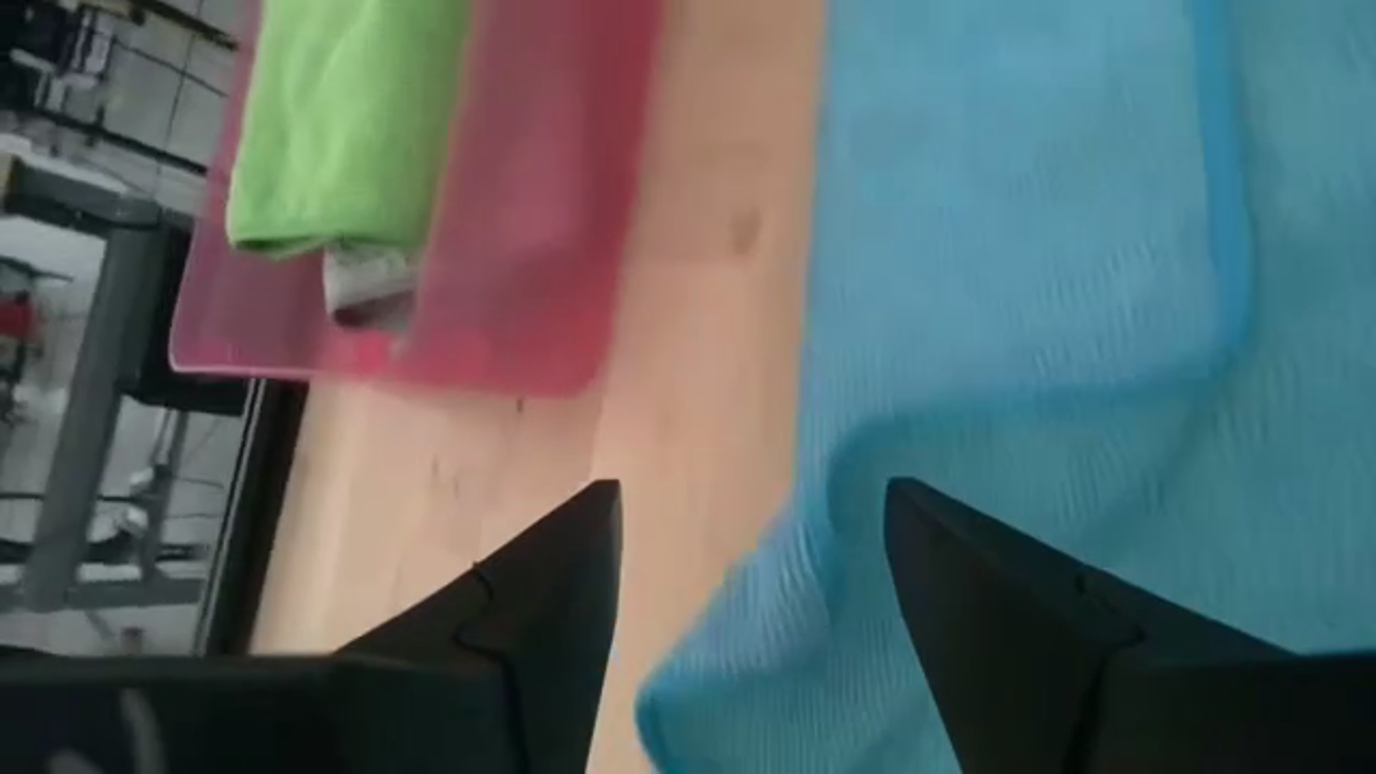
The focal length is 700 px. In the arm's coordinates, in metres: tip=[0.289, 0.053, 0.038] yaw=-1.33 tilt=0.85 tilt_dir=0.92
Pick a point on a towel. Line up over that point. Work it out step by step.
Towel: pixel (360, 56)
Where the gripper would land: (874, 533)
Gap right in the image ≈ -0.113 m
Gap up in the image ≈ 0.133 m
Image right, in the arm's axes = (cos(yaw), sin(yaw)) = (cos(-1.33), sin(-1.33)) = (0.238, -0.971)
Image up, in the arm's axes = (-sin(yaw), cos(yaw)) = (0.971, 0.238)
Move = gap right * image right + gap up * image up = -0.113 * (0.238, -0.971) + 0.133 * (0.971, 0.238) = (0.102, 0.141) m
New position = tip + move = (0.289, 0.053) + (0.102, 0.141) = (0.391, 0.194) m
Length of the move = sqrt(0.102^2 + 0.141^2) = 0.174 m
Lined up before the move (within 0.02 m)? 0.174 >= 0.02, so no
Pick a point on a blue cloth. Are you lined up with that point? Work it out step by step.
Blue cloth: pixel (1121, 388)
Where the gripper would land: (874, 533)
Gap right in the image ≈ 0.049 m
Gap up in the image ≈ 0.024 m
Image right, in the arm's axes = (cos(yaw), sin(yaw)) = (cos(-1.33), sin(-1.33)) = (0.238, -0.971)
Image up, in the arm's axes = (-sin(yaw), cos(yaw)) = (0.971, 0.238)
Move = gap right * image right + gap up * image up = 0.049 * (0.238, -0.971) + 0.024 * (0.971, 0.238) = (0.035, -0.042) m
New position = tip + move = (0.289, 0.053) + (0.035, -0.042) = (0.324, 0.011) m
Length of the move = sqrt(0.035^2 + (-0.042)^2) = 0.055 m
Lined up (within 0.02 m)? 0.055 >= 0.02, so no
